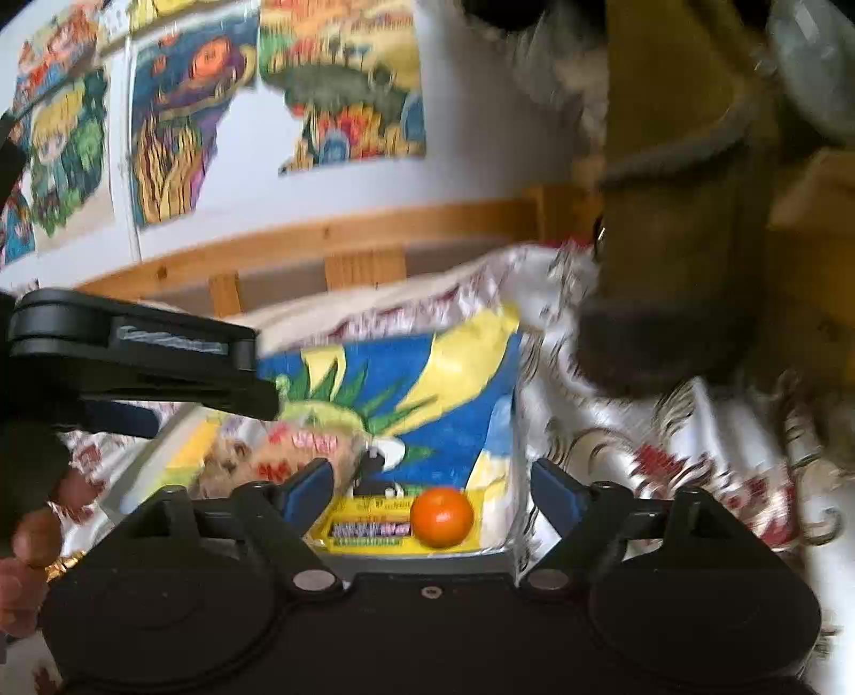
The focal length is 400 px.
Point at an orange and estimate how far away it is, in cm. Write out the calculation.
Pixel: (442, 516)
Edge pixels: (409, 518), (474, 518)
Span in pixels = 474 − 409 = 65 px
Physical span ≈ 3.4 cm
Depth = focal length × physical span / span in pixels = 400 × 3.4 / 65 = 20.9 cm
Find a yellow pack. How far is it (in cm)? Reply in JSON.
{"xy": [373, 529], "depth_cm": 22.0}
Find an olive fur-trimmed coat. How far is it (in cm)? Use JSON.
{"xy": [679, 240], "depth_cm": 18.8}
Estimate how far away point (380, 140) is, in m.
0.560
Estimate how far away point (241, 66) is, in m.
0.468
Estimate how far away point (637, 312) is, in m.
0.209
